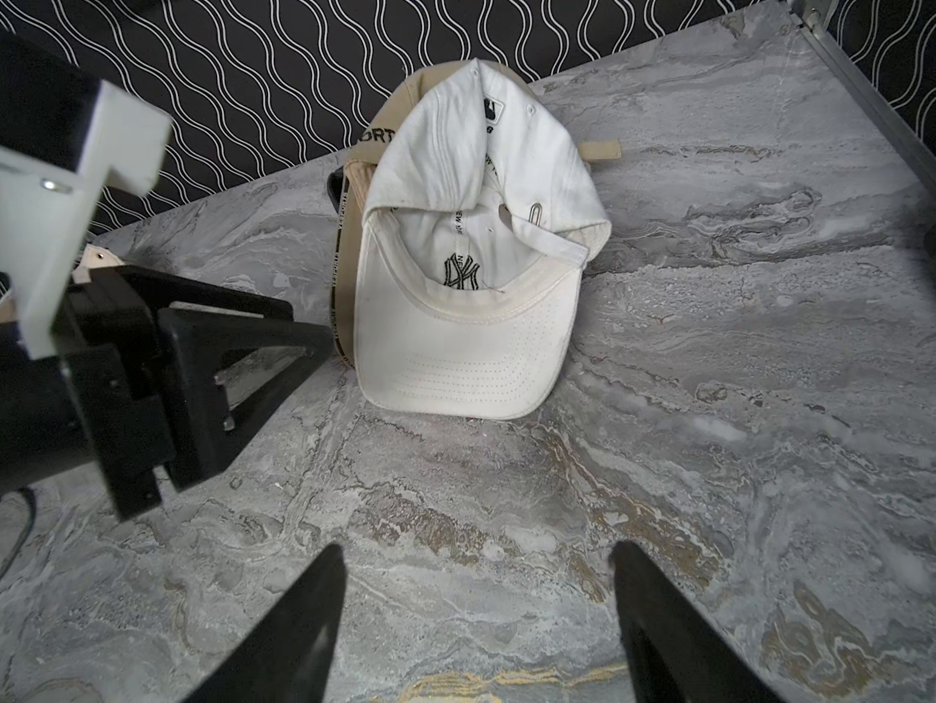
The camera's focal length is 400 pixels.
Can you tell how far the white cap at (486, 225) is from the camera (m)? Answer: 0.364 m
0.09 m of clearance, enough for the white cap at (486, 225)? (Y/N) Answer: N
